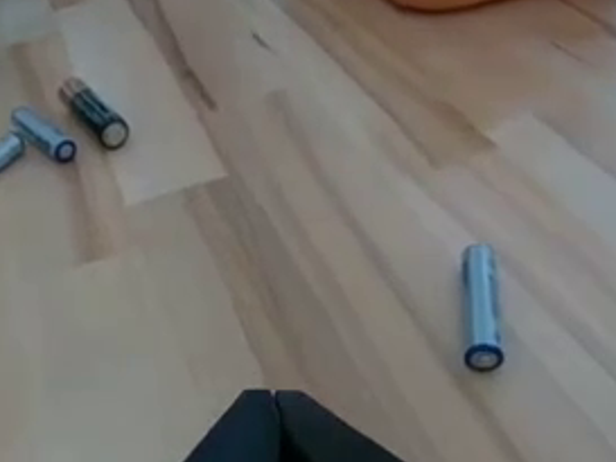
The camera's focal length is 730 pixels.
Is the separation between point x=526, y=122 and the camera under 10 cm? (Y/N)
N
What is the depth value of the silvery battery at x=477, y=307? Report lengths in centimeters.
~21.5 cm
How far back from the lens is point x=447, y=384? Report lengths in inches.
~8.1 in
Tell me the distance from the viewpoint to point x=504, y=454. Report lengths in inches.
~7.4 in
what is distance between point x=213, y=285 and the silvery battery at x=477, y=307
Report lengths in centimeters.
~8.2 cm
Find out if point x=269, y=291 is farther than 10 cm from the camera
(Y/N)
Y
